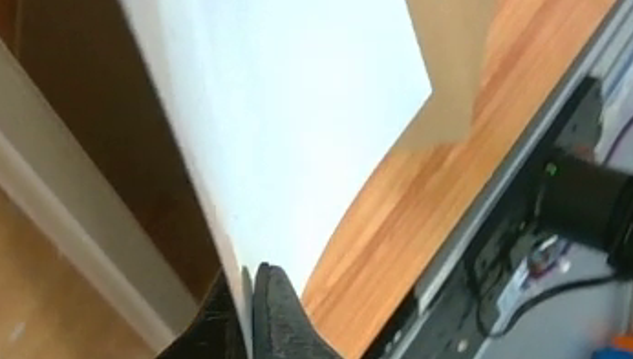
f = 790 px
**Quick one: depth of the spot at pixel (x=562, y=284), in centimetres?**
70.2 centimetres from the camera.

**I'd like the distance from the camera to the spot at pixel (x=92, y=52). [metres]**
0.259 metres.

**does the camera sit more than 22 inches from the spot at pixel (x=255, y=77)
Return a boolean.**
false

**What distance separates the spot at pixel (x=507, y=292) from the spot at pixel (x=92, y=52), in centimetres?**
Around 43.6 centimetres, point to point.

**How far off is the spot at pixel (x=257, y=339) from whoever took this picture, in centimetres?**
Approximately 10.2 centimetres.

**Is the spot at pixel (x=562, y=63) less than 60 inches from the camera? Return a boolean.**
true

